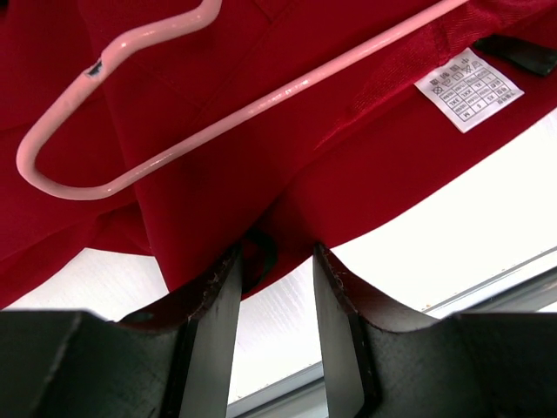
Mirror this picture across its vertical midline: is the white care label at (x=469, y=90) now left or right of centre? Left.
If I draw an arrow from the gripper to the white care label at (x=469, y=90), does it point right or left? Right.
